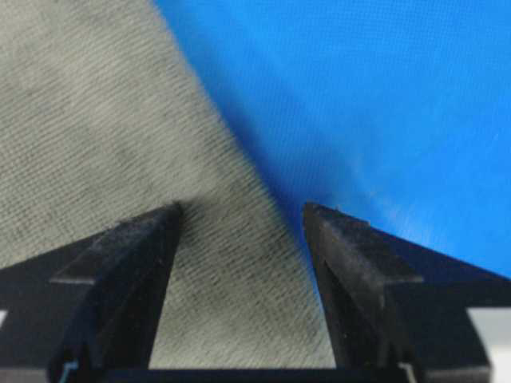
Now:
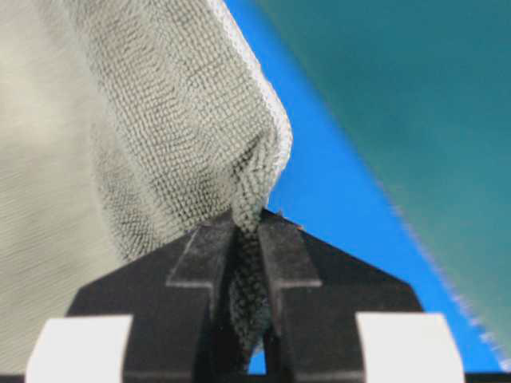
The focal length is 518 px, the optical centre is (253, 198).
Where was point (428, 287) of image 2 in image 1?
out of view
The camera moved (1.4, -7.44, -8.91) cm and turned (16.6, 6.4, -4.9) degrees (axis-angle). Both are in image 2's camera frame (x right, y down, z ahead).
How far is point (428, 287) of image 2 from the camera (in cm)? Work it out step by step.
Match in image 1: out of view, so can't triangulate
Estimated depth: about 30.0 cm
